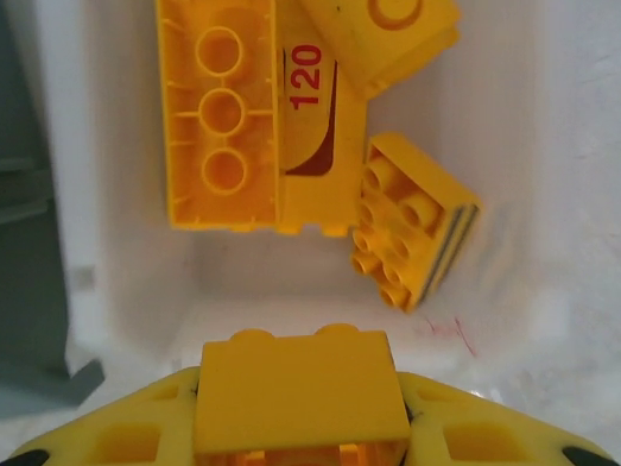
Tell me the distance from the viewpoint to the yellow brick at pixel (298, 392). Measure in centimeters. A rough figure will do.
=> ~7 centimeters
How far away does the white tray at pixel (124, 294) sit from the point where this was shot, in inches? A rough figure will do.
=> ~5 inches
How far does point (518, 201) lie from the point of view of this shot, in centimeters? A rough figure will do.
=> ~18 centimeters
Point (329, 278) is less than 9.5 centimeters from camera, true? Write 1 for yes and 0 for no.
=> 0
